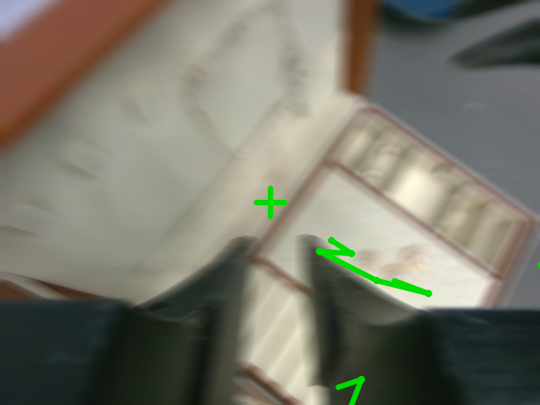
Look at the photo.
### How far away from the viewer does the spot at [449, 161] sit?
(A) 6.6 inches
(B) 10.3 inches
B

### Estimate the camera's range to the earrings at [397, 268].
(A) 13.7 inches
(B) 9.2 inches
B

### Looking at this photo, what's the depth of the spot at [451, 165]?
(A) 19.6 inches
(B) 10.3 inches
B

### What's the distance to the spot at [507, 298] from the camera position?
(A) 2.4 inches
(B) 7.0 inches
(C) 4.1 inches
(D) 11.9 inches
D

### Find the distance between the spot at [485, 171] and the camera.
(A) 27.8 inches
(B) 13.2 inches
B

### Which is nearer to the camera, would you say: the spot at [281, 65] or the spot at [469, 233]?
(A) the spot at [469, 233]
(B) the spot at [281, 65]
B

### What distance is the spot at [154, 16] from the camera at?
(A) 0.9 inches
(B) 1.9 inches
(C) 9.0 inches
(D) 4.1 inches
D

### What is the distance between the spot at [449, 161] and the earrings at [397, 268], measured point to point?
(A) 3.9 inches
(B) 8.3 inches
A

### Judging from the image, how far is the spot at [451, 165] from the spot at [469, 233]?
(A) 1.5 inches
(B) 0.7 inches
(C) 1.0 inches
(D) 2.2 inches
D

